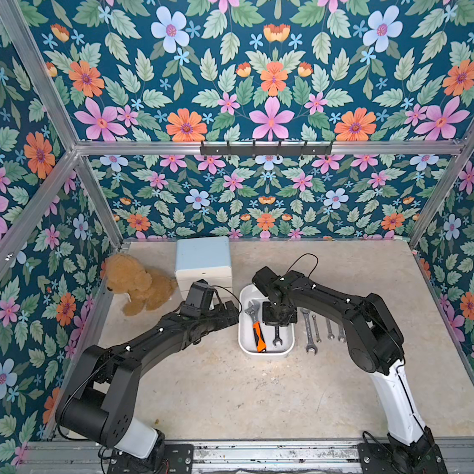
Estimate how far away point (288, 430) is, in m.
0.799
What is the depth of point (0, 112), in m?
0.703
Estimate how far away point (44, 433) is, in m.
0.837
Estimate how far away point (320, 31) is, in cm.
73.5
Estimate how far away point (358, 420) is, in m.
0.816
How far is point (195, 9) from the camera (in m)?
0.700
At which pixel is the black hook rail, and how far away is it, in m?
(229, 151), 0.937 m
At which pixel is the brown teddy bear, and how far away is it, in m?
(144, 287), 0.921 m
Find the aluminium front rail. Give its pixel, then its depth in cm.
(38, 472), 74.0 cm
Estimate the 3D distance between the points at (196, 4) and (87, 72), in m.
0.331
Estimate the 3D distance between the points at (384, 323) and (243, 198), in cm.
70.0
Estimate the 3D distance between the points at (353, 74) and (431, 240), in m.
0.672
